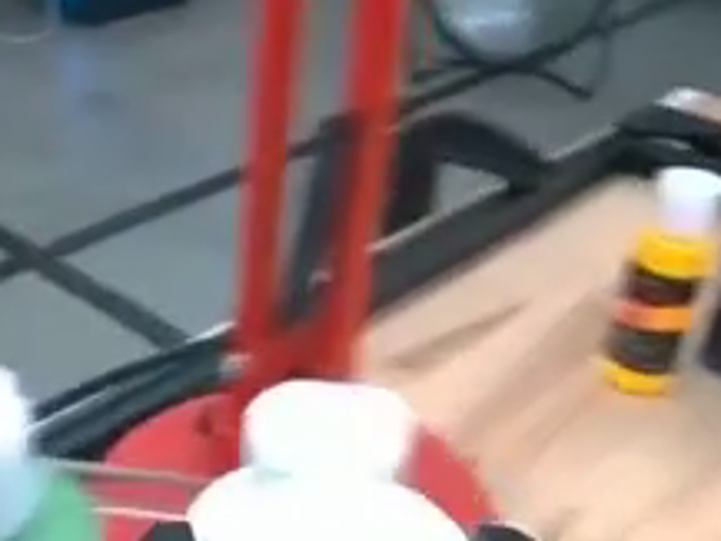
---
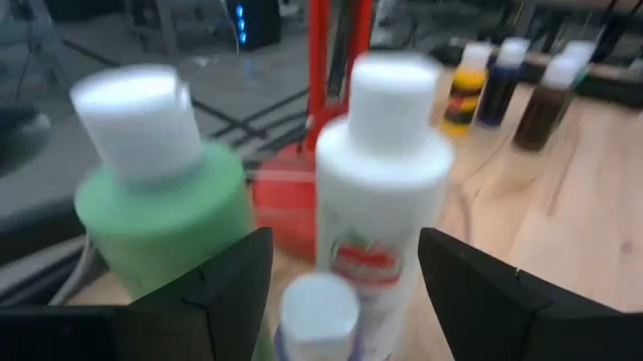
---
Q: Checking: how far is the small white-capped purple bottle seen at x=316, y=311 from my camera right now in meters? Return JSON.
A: {"answer_m": 0.10}
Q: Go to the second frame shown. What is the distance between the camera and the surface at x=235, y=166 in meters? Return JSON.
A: {"answer_m": 0.10}
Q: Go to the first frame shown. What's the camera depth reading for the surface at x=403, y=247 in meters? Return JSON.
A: {"answer_m": 0.58}
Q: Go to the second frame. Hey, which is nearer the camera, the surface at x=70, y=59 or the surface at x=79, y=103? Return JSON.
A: {"answer": "surface at x=79, y=103"}
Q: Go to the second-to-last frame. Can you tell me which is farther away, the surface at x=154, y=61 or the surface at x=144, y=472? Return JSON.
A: {"answer": "surface at x=154, y=61"}
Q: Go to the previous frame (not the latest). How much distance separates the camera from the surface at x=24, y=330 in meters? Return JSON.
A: {"answer_m": 2.02}
